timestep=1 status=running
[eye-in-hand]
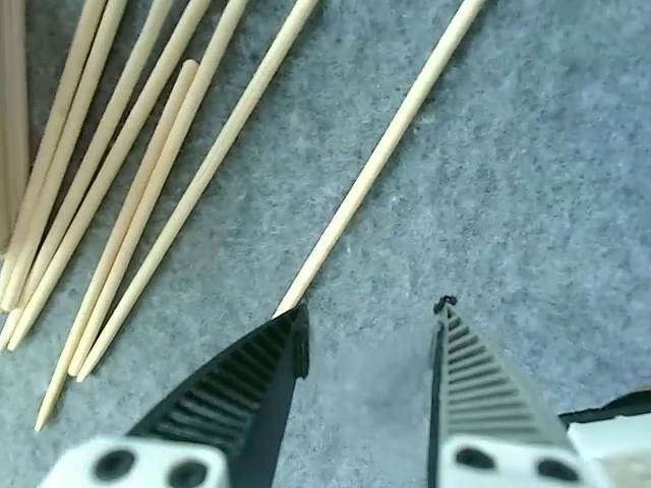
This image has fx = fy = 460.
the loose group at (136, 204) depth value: 183 millimetres
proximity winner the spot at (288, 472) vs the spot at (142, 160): the spot at (142, 160)
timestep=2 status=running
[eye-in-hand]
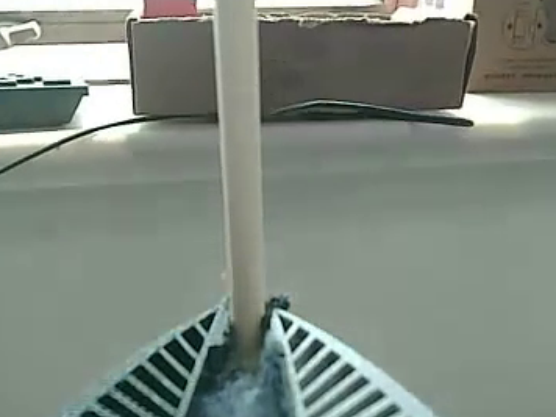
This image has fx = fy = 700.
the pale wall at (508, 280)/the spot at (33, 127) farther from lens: the pale wall at (508, 280)
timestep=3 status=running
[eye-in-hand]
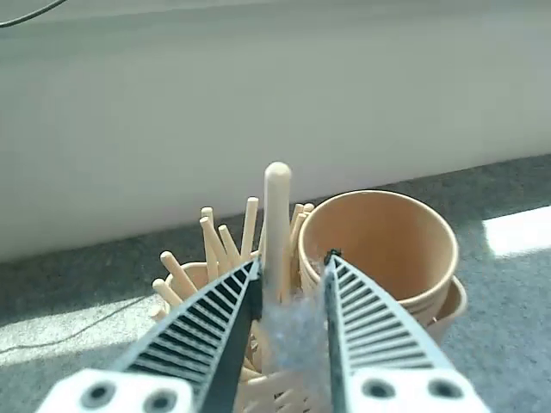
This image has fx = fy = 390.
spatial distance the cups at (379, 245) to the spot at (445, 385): 154 millimetres
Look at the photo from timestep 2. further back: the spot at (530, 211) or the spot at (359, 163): the spot at (530, 211)
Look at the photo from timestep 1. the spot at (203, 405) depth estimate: 91 millimetres
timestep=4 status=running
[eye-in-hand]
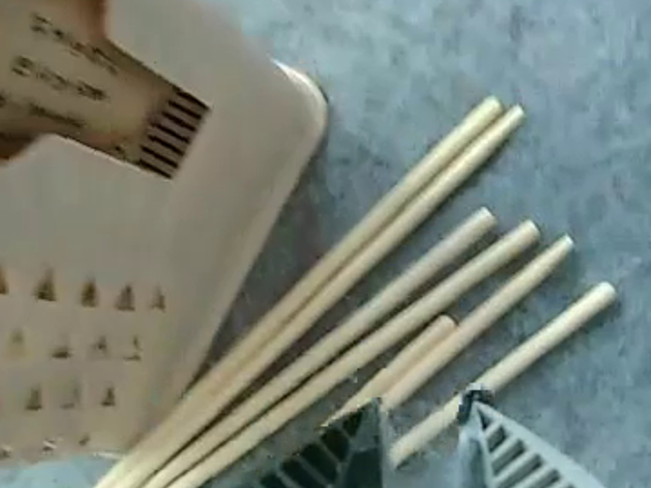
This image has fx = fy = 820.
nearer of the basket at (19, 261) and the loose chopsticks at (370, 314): the basket
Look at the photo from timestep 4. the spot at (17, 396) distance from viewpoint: 211 millimetres
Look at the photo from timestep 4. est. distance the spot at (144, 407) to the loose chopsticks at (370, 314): 77 millimetres
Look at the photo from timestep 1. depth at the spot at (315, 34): 155 millimetres
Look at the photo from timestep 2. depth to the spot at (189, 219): 415 millimetres
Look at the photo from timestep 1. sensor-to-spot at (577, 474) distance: 70 millimetres
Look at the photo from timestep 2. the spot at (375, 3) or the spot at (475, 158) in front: the spot at (475, 158)
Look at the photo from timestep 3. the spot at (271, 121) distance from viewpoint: 426 millimetres
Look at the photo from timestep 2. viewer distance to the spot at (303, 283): 447 millimetres
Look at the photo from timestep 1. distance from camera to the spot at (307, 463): 209 millimetres
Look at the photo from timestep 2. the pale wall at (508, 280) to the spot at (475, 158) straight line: 108 millimetres
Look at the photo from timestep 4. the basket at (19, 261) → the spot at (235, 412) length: 95 millimetres
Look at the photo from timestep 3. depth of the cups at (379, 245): 227 millimetres
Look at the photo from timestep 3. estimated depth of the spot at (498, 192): 515 millimetres
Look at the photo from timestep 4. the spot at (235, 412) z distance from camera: 262 millimetres
